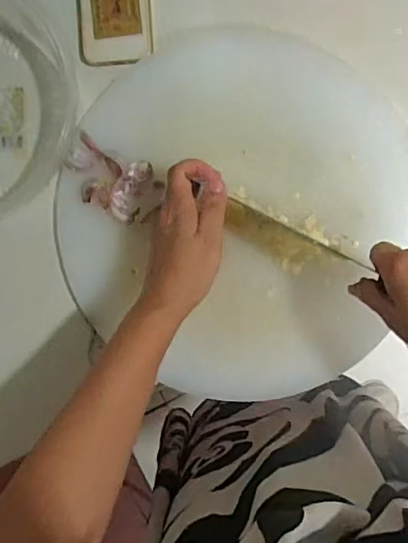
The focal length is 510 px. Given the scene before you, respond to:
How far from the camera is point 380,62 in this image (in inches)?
18.88

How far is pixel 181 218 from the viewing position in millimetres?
410

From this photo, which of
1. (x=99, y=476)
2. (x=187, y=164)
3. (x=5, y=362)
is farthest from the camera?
(x=5, y=362)

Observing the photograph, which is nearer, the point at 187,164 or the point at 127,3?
the point at 187,164

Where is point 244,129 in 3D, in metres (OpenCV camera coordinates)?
(0.041, -0.144, 0.502)

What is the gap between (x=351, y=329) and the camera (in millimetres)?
500

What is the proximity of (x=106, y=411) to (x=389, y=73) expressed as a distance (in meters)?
0.402

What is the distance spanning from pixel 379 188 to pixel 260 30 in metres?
0.203

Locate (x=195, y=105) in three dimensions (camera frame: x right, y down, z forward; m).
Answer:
(-0.009, -0.169, 0.504)

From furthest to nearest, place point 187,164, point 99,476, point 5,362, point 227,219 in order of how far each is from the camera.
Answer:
point 5,362 → point 227,219 → point 187,164 → point 99,476

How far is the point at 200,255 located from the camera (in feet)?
1.312

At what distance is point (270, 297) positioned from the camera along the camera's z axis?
19.86 inches

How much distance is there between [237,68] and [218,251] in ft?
0.709

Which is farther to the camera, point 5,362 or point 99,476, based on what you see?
point 5,362

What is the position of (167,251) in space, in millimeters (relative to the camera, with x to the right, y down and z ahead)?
(-29, -16, 405)

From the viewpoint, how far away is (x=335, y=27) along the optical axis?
1.590 ft

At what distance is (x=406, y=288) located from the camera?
14.25 inches

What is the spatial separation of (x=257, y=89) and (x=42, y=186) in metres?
0.240

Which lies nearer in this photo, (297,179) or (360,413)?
(297,179)

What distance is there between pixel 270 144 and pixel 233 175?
50 mm

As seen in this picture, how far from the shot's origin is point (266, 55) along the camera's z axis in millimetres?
500

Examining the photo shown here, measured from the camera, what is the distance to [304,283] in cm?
49.8

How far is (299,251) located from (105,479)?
263 mm
